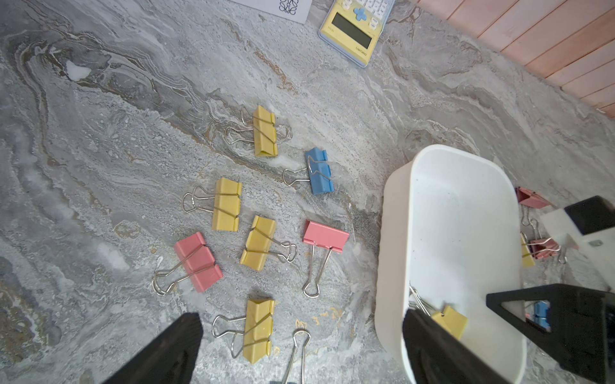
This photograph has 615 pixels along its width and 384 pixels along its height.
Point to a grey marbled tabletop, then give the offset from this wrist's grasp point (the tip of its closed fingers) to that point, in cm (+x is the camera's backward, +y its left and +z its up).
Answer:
(116, 133), offset (-12.1, 18.7, 11.0)

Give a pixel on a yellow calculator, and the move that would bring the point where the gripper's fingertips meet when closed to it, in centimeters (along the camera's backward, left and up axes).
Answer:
[353,29], offset (-20.2, -7.0, 26.7)

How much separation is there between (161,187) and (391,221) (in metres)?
0.253

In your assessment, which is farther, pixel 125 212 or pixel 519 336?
pixel 519 336

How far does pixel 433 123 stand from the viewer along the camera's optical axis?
33.4 centimetres

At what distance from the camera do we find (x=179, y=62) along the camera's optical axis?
243mm

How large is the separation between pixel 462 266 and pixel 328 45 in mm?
342

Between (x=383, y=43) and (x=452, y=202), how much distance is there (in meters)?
0.247

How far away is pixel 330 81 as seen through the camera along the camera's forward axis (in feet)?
0.963

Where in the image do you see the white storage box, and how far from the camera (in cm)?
(393, 239), 24.0 cm

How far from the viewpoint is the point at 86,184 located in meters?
0.204

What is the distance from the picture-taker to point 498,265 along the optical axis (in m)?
0.263

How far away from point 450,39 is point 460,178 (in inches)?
9.74

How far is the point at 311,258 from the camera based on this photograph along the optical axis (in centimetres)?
25.3

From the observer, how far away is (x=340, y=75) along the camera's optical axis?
11.79 inches

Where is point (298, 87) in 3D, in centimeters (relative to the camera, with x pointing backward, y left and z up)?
(-28.0, 0.4, 13.3)

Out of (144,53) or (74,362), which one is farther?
(144,53)

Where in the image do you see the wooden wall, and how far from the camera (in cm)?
(532, 50), 42.2 cm

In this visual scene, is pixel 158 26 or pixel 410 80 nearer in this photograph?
pixel 158 26

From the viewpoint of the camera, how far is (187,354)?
0.083 meters

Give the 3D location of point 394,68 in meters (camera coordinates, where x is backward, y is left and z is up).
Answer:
(-0.328, -0.141, 0.184)
